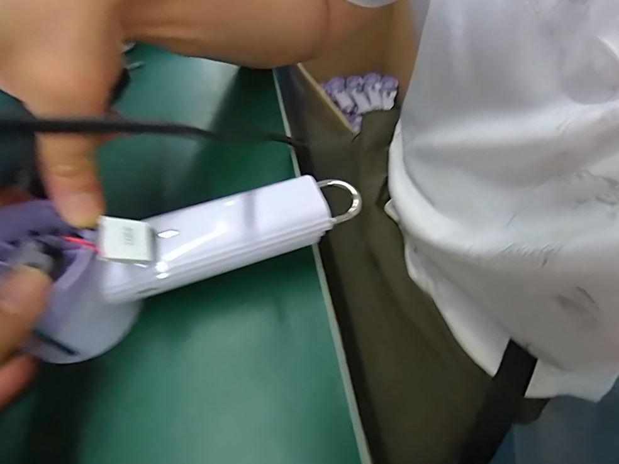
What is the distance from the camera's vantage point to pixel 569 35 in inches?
7.76

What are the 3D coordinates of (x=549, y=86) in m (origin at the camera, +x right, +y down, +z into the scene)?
(0.143, -0.087, 0.219)

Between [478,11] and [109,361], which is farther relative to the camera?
[478,11]

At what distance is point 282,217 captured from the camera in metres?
0.195

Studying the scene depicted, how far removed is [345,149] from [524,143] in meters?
0.310

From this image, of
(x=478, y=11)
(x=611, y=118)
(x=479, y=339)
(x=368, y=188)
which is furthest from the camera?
(x=368, y=188)

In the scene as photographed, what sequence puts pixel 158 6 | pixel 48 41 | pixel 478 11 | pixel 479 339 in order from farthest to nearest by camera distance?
pixel 479 339, pixel 478 11, pixel 158 6, pixel 48 41

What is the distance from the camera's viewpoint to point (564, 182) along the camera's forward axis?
0.725 feet

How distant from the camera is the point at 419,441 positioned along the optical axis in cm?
30.9

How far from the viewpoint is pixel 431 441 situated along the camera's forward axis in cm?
31.1

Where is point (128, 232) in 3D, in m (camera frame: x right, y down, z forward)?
(-0.083, 0.000, 0.169)

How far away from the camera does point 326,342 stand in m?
0.218

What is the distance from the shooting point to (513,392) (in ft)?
1.049

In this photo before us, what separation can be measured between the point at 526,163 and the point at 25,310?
0.943ft

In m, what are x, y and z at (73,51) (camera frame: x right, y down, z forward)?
(-0.095, -0.073, 0.148)

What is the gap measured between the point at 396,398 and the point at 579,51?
282 mm

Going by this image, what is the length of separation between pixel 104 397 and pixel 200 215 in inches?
4.14

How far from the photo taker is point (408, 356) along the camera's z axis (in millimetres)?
342

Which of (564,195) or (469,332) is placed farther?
(469,332)

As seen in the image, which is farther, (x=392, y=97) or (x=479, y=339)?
(x=392, y=97)

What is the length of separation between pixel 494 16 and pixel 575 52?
0.186 ft

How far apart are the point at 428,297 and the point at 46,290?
315mm

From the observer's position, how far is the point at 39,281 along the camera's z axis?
0.147m
